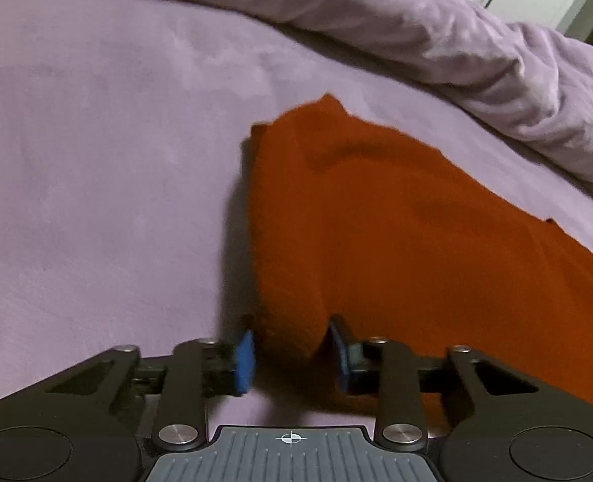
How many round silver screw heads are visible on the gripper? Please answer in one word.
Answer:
Two
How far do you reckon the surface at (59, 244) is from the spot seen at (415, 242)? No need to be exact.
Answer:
Around 7 inches, point to point.
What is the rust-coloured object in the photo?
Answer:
It is a piece of soft fabric that appears to be folded.
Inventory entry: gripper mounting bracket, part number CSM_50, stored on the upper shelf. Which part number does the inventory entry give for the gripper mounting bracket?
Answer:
CSM_50
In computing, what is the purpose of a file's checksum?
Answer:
To detect errors or changes in data
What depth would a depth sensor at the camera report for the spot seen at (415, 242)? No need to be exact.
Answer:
Roughly 8 inches from the viewpoint.
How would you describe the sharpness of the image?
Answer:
Somewhat soft and blurry
